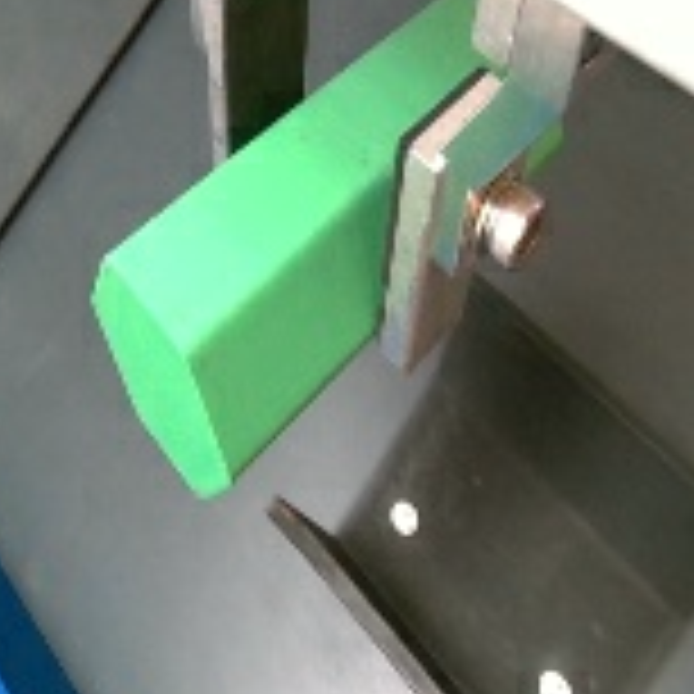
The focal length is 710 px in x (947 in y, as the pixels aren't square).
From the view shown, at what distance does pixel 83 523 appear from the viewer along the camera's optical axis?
35.0 centimetres

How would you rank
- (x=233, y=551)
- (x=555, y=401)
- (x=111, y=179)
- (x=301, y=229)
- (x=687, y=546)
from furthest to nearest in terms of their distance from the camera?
(x=111, y=179)
(x=233, y=551)
(x=555, y=401)
(x=687, y=546)
(x=301, y=229)

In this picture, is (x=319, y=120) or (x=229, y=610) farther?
(x=229, y=610)

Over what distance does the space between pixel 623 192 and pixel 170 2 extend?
27.0 cm

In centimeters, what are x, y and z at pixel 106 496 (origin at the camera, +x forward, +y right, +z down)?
(35.1, -12.2, 5.7)

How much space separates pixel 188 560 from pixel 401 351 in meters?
0.221

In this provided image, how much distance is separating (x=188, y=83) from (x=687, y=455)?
291mm

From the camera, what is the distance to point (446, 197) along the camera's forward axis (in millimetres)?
117

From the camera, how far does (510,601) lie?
28.2 cm

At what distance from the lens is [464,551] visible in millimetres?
292

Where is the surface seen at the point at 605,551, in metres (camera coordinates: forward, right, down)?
(0.279, 0.099, 0.059)

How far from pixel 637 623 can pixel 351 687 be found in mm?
113

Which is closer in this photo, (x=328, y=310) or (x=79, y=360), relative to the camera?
(x=328, y=310)

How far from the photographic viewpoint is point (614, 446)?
0.874ft

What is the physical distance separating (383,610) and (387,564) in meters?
0.035

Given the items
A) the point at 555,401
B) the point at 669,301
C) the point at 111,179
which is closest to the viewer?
the point at 555,401

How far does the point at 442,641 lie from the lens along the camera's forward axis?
0.933ft

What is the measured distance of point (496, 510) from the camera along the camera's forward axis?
293mm

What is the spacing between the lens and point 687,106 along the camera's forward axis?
0.324 m

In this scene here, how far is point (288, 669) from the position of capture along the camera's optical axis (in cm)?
30.5

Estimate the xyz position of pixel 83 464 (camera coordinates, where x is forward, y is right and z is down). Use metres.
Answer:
(0.359, -0.137, 0.046)

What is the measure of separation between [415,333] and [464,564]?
17.1 centimetres
